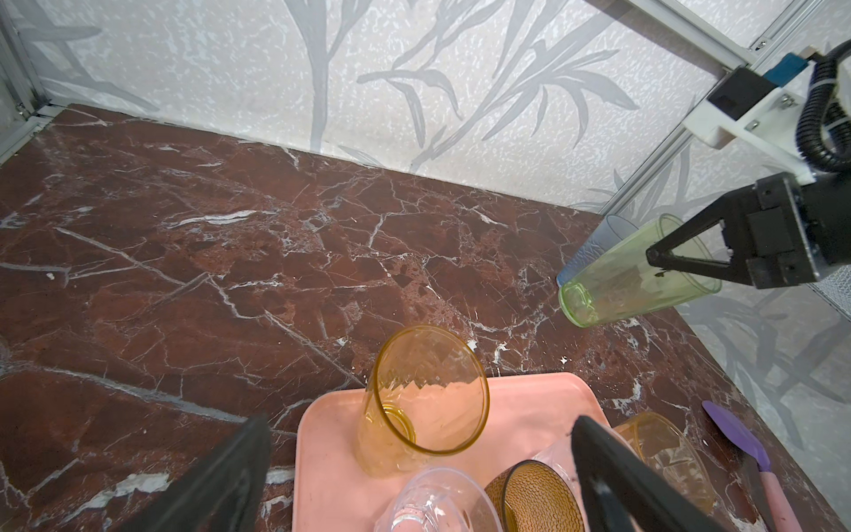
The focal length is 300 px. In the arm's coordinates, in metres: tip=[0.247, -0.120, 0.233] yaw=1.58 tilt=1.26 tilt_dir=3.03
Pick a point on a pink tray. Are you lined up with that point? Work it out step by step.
Pink tray: pixel (341, 499)
Going straight down, the gripper lands at: (323, 524)
Error right in the picture ≈ 0.010 m
Error up in the picture ≈ 0.016 m
Picture right, in the arm's axes = (cos(yaw), sin(yaw)) = (cos(1.58), sin(1.58)) = (-0.009, 1.000)
Picture up, in the arm's axes = (-sin(yaw), cos(yaw)) = (-1.000, -0.009)
Move = error right × picture right + error up × picture up = 0.010 × (-0.009, 1.000) + 0.016 × (-1.000, -0.009) = (-0.016, 0.010) m
Goal = tip + move = (0.247, -0.120) + (-0.016, 0.010) = (0.231, -0.110) m
Distance to move = √((-0.016)² + 0.010²) = 0.019 m
Lined up (within 0.02 m)? 0.019 < 0.02, so yes
